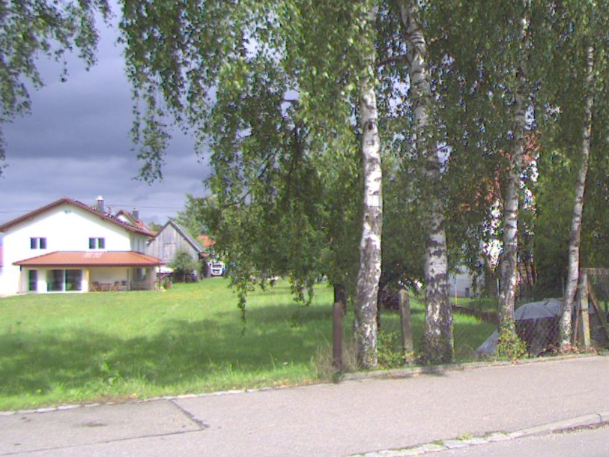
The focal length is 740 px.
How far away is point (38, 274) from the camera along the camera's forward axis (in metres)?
72.8

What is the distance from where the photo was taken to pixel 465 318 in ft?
85.2

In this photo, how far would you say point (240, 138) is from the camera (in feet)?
39.9

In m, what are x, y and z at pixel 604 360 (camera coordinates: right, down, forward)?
(3.82, 1.62, 8.89)

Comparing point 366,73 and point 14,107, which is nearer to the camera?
point 366,73

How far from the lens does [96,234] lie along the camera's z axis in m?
75.2

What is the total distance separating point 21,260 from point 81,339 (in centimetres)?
5262

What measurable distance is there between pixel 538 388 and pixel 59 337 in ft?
63.3

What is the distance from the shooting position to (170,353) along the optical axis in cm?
1798

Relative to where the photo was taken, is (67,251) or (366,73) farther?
(67,251)

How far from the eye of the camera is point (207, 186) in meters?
13.3

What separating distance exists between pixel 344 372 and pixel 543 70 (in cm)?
390

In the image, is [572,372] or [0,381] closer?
[572,372]

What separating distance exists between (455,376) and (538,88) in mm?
3155

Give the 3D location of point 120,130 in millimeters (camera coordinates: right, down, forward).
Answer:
(-2416, -1260, 10478)

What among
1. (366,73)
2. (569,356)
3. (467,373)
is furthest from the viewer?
(569,356)

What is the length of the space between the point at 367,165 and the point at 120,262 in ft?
226

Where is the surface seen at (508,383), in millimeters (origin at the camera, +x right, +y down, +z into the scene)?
(2170, 1586, 7554)

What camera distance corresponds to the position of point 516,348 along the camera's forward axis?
382 inches

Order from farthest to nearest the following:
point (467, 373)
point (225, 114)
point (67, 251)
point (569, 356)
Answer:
point (67, 251) > point (225, 114) > point (569, 356) > point (467, 373)

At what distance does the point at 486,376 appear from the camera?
8.07m

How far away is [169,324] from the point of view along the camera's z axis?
2697 centimetres

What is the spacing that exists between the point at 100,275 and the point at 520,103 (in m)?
70.0
